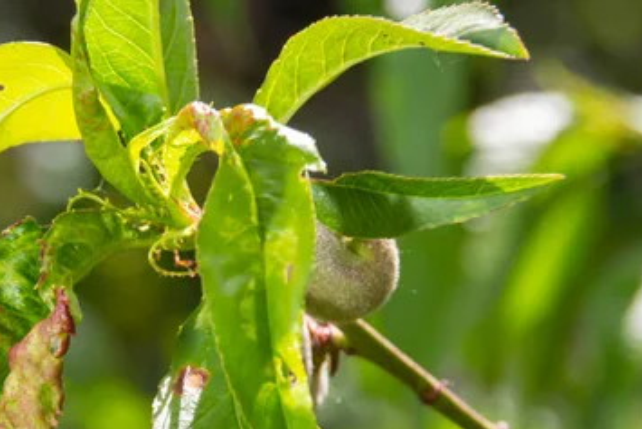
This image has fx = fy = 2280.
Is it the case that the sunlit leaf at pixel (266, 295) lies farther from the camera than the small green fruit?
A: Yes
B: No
B
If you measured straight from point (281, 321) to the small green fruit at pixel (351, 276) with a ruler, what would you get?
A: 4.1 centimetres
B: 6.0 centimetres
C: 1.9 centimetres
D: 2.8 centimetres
B
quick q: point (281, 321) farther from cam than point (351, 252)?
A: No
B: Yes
A
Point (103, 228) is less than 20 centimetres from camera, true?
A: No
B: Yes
A
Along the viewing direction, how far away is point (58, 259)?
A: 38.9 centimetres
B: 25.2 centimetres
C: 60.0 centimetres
A
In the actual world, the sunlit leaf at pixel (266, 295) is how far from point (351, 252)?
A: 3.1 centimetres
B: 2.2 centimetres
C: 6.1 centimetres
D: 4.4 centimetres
C
